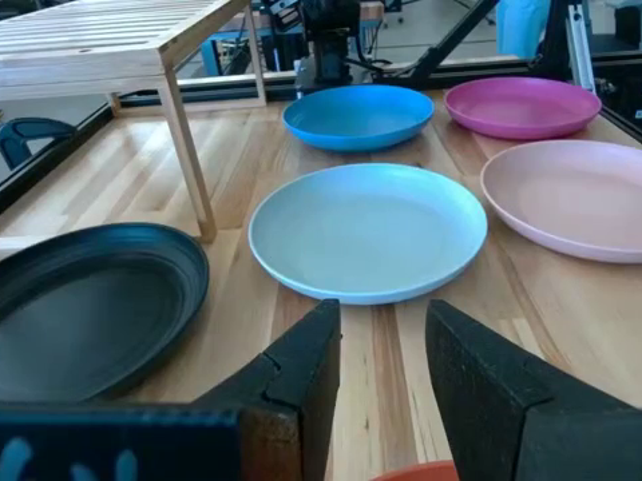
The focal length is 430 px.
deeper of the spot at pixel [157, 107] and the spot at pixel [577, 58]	The spot at pixel [157, 107]
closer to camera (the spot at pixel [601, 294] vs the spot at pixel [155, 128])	The spot at pixel [601, 294]
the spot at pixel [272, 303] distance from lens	13 in
